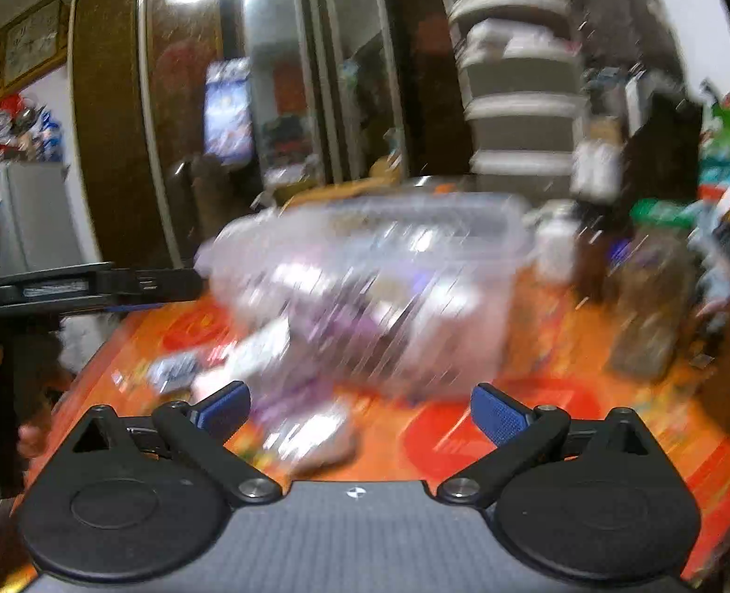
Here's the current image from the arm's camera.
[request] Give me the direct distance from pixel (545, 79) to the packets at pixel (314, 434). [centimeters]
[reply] ~59.0 cm
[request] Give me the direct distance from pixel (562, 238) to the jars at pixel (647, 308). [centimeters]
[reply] ~19.7 cm
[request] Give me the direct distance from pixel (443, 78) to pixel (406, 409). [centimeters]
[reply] ~134.6 cm
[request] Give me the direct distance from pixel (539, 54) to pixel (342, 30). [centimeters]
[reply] ~93.1 cm
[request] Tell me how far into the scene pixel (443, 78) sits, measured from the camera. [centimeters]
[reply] About 116.8 cm from the camera.
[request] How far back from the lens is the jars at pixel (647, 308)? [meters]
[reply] Roughly 0.216 m from the viewpoint.
